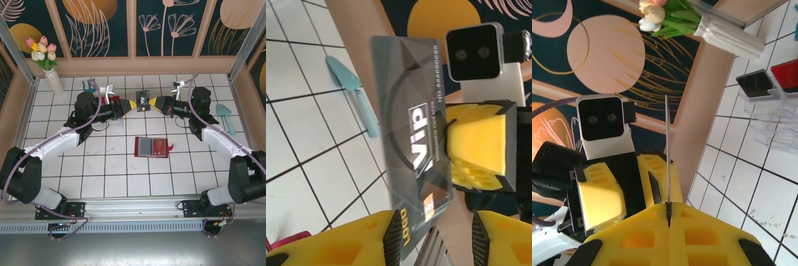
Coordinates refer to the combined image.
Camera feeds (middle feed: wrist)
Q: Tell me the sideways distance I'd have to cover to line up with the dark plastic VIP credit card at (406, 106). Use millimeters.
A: Estimate: 12 millimeters left.
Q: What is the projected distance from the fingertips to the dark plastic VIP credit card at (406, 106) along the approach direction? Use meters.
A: Roughly 0.031 meters.
